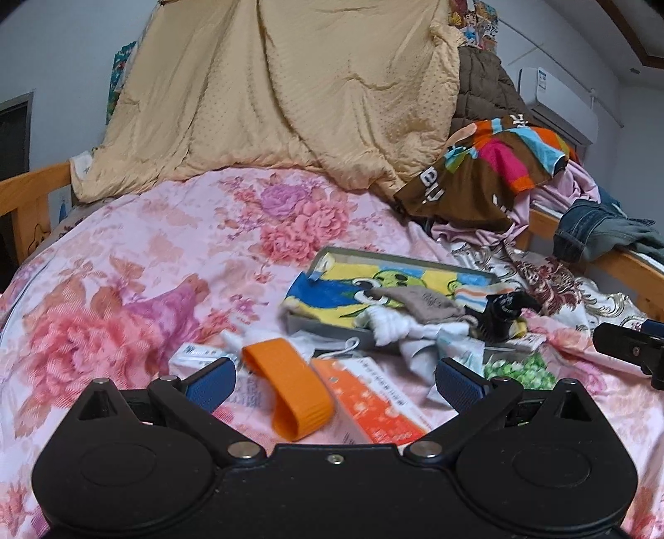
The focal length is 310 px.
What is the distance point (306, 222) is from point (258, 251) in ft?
0.57

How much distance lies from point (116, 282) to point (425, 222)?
719 millimetres

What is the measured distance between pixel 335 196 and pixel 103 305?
647mm

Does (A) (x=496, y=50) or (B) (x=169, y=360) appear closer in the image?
(B) (x=169, y=360)

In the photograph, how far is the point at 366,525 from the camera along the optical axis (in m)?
0.04

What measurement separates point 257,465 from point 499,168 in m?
0.80

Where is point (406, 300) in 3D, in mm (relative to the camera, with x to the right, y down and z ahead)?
(84, 17, 363)

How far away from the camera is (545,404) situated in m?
0.07

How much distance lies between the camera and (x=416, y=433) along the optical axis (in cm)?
23.1

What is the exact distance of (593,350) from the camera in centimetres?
33.6

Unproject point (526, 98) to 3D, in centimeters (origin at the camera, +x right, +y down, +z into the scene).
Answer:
(108.1, -106.0, 127.2)

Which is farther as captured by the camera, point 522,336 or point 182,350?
point 522,336

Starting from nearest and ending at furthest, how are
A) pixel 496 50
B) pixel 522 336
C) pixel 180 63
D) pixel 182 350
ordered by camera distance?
pixel 182 350
pixel 522 336
pixel 180 63
pixel 496 50

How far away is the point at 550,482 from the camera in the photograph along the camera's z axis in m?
0.04

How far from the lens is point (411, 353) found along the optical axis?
0.33m

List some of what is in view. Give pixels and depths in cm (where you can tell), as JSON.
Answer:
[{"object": "floral bedspread", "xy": [125, 265], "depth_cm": 34.3}, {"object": "wooden rail", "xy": [29, 199]}, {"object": "orange box", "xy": [369, 400], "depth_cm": 25.9}, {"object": "grey tray", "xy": [320, 258], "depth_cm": 57.4}, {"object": "striped cloth", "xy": [477, 292], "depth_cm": 51.8}, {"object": "tan blanket", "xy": [291, 91], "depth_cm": 87.6}]

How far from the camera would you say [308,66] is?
902 millimetres

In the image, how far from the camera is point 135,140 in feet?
2.47
